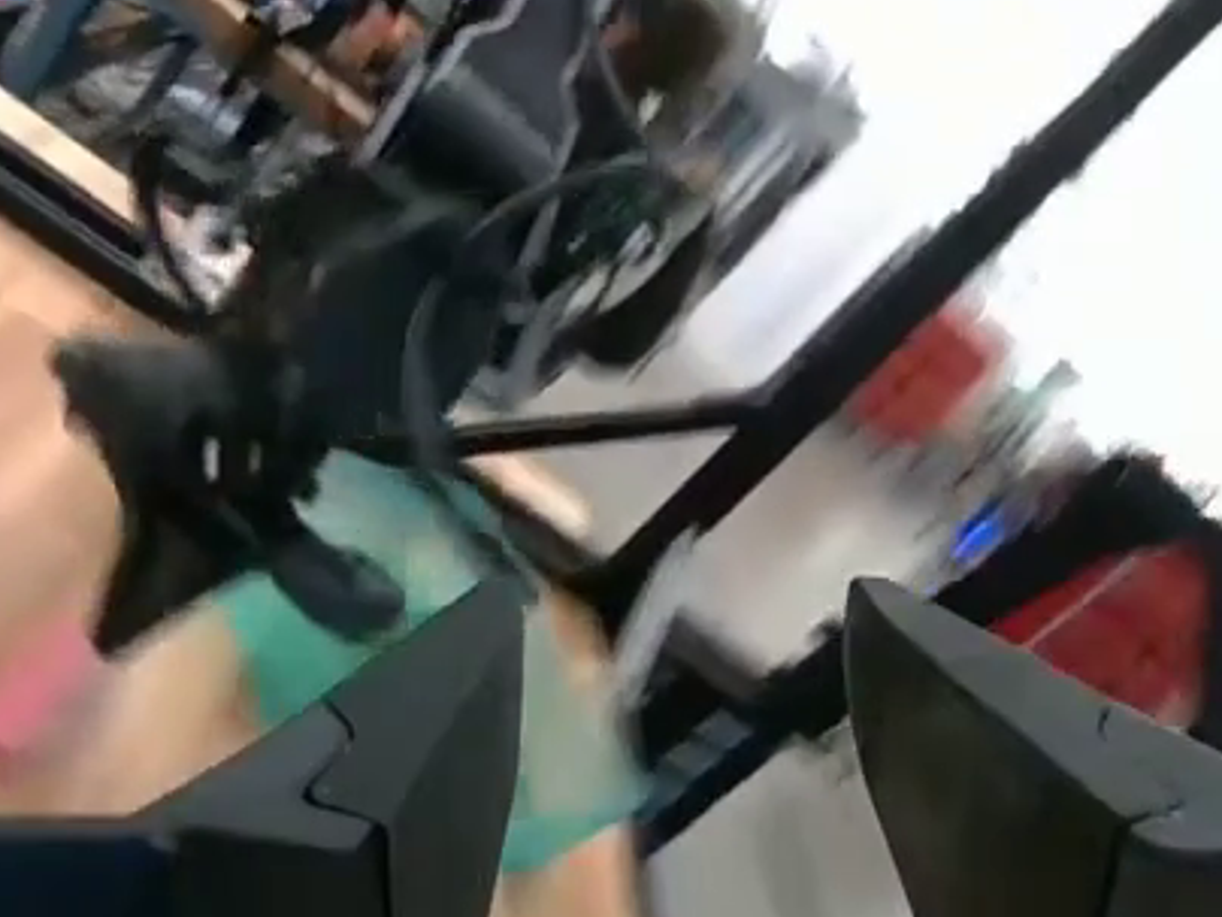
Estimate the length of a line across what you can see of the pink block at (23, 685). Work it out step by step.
True size: about 3.2 cm
Endpoints: (3, 665), (57, 718)
Apparent size = sqrt((57 - 3)^2 + (718 - 665)^2) = 76 px
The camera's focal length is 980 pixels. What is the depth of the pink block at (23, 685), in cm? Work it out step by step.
Distance from the camera = focal length * true size / apparent size = 980 * 3.2 / 76 = 41.3 cm
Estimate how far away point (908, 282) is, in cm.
72.6
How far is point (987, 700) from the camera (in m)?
0.07
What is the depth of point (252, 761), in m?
0.06
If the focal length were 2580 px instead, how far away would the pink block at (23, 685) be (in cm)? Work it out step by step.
Distance from the camera = focal length * true size / apparent size = 2580 * 3.2 / 76 = 108.6 cm
